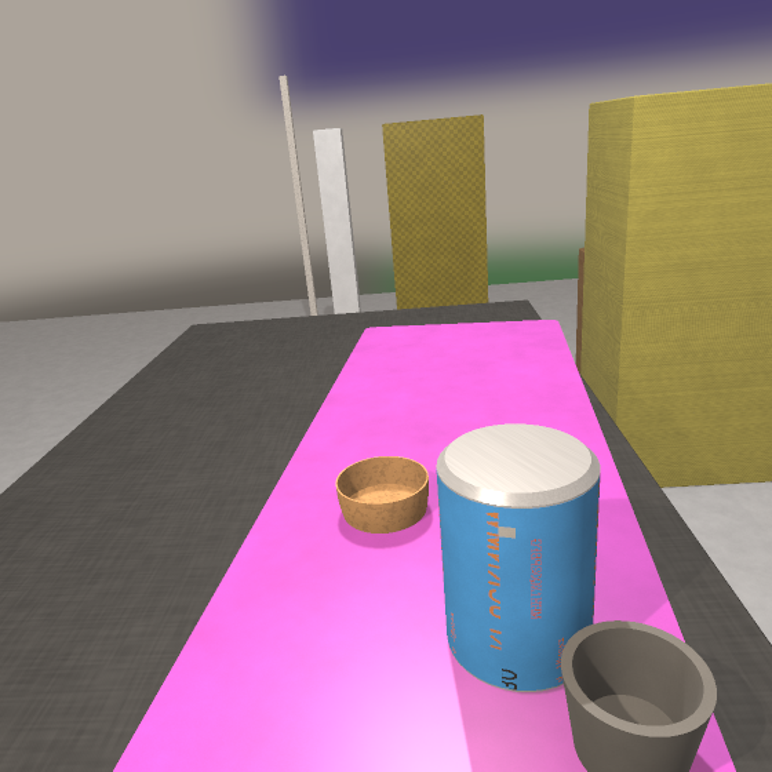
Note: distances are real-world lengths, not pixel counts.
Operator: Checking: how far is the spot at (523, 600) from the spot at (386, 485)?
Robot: 215 mm
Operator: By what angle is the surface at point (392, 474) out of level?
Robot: 83°
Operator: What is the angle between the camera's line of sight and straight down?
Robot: 68°
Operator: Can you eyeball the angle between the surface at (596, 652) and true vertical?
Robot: 8°
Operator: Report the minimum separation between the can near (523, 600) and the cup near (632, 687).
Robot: 7 mm
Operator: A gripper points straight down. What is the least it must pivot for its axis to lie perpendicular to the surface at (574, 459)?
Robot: 0°
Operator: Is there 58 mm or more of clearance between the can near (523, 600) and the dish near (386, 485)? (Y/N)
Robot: Y
